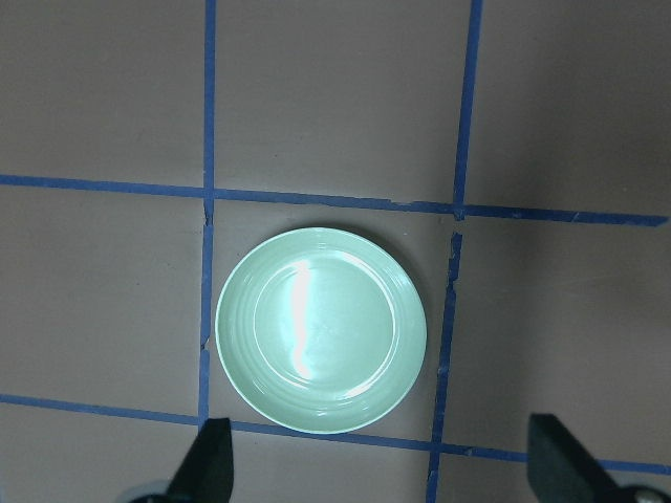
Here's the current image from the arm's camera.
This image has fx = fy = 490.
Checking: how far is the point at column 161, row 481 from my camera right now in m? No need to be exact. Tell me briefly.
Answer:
Maybe 0.53 m.
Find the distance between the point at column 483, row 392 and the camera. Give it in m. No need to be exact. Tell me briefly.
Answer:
Close to 0.48 m.
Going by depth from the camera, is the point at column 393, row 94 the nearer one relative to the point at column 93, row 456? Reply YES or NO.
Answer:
YES
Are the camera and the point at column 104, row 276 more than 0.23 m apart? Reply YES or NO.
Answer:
YES
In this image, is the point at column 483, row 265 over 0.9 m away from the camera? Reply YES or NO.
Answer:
NO
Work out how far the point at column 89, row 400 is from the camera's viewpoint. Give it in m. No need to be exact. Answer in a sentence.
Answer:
The point at column 89, row 400 sits about 0.52 m away.
